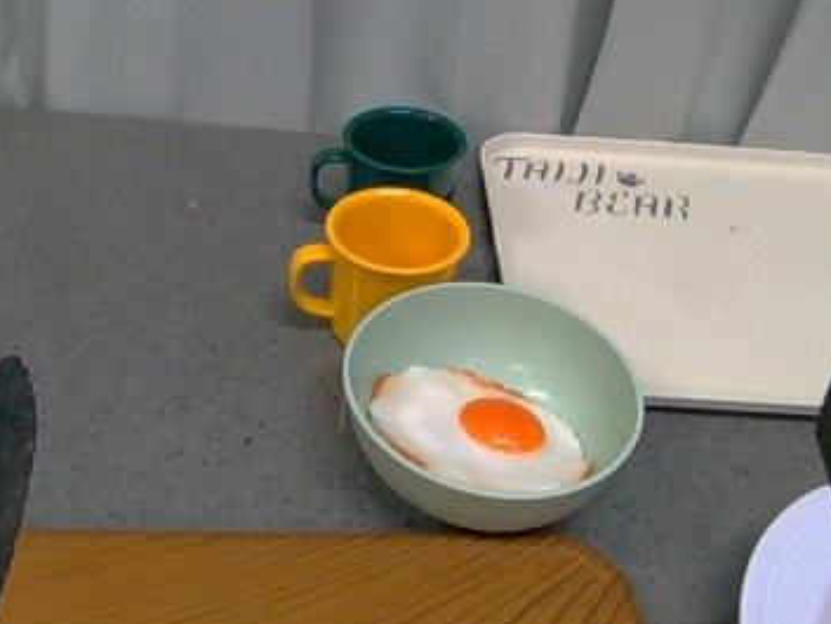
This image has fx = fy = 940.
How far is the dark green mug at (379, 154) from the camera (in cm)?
57.8
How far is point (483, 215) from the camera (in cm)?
63.4
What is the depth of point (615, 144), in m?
0.695
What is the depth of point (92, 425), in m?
0.459
